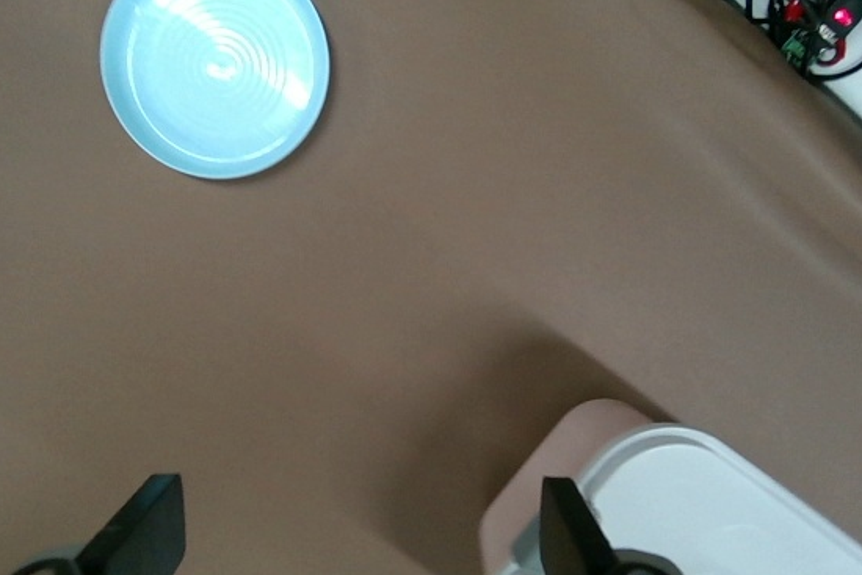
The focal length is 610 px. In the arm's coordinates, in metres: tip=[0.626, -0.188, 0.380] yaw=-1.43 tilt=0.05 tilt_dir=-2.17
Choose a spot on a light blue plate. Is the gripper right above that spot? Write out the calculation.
Light blue plate: pixel (215, 47)
Going straight down, the gripper lands at: (374, 300)
Error right in the picture ≈ -0.129 m
Error up in the picture ≈ 0.217 m
Picture right, in the arm's axes = (cos(yaw), sin(yaw)) = (cos(-1.43), sin(-1.43)) = (0.140, -0.990)
Picture up, in the arm's axes = (-sin(yaw), cos(yaw)) = (0.990, 0.140)
Move = error right · picture right + error up · picture up = -0.129 · (0.140, -0.990) + 0.217 · (0.990, 0.140) = (0.197, 0.158) m
New position = tip + move = (0.626, -0.188) + (0.197, 0.158) = (0.823, -0.030) m
Length of the move = √(0.197² + 0.158²) = 0.253 m
Lined up (within 0.02 m)? 0.253 ≥ 0.02, so no
